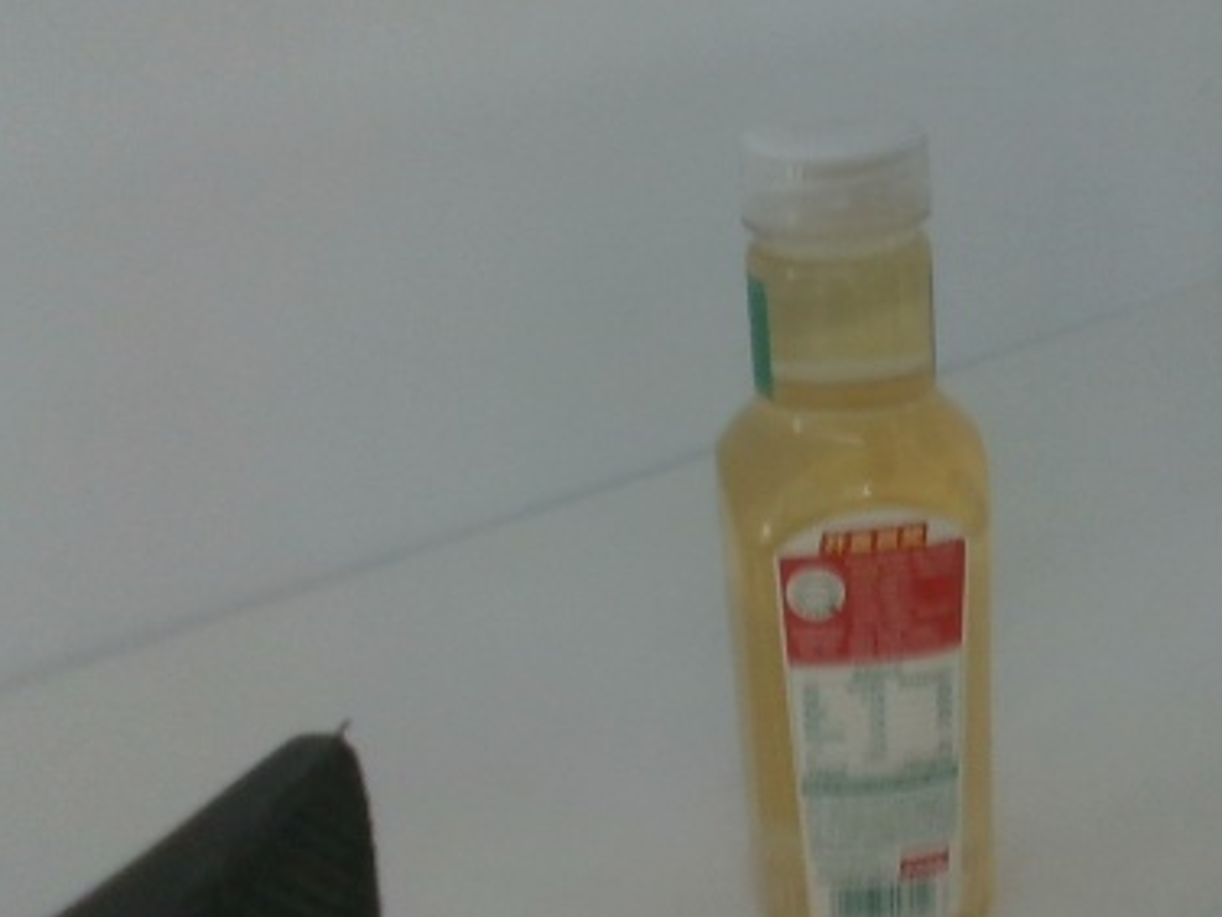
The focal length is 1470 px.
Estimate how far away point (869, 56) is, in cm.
64.4
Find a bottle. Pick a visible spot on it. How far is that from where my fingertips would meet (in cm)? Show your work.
Where the fingertips would meet: pixel (819, 836), depth ~ 11.9 cm
Bottle: pixel (853, 456), depth ~ 31.0 cm
Ahead = object depth - fingertip depth = 31.0 - 11.9 = 19.1 cm
Right of the fingertips ~ 1.4 cm
Down from the fingertips ~ -3.0 cm
Total distance = sqrt(ahead**2 + right**2 + down**2) = sqrt(19.1**2 + 1.4**2 + (-3.0)**2) = 19.4 cm
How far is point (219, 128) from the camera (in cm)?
50.2
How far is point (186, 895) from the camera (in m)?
0.090
